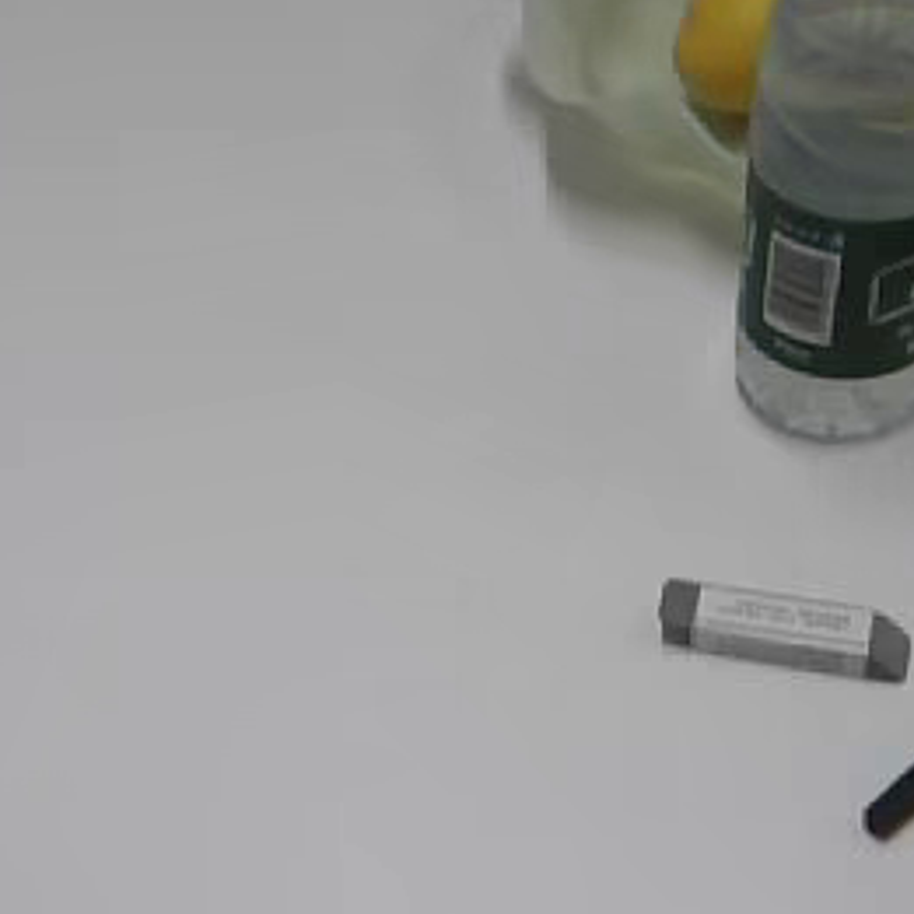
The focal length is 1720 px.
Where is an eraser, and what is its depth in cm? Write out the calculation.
Pixel: (758, 625)
Opposite edges: (659, 611), (908, 649)
Size in the image = √((908 − 659)² + (649 − 611)²) = 252 px
Real size ≈ 6.5 cm
Distance = focal length × real size / size in the image = 1720 × 6.5 / 252 = 44.4 cm
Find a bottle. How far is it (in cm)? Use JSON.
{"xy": [873, 82], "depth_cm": 40.9}
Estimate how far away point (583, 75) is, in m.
0.57
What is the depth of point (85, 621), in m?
0.46
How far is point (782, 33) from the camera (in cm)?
41.8
